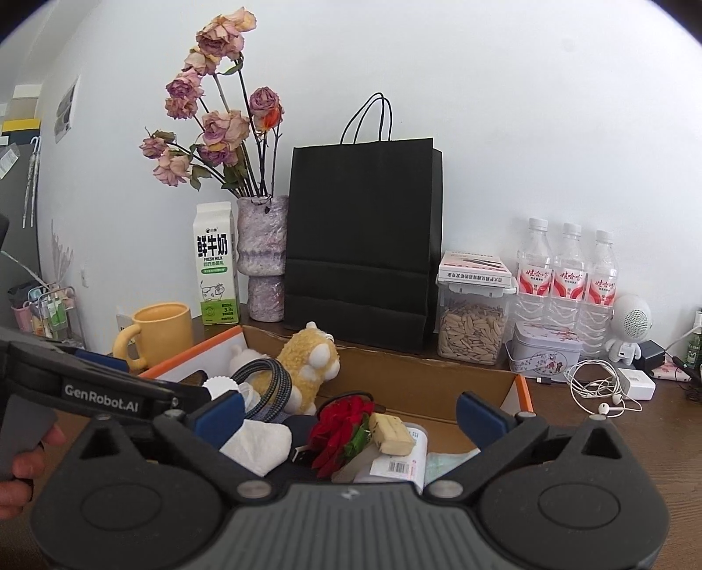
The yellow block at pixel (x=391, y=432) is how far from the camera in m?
0.190 m.
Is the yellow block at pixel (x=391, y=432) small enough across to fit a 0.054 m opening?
Yes.
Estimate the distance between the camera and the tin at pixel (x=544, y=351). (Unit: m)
0.401 m.
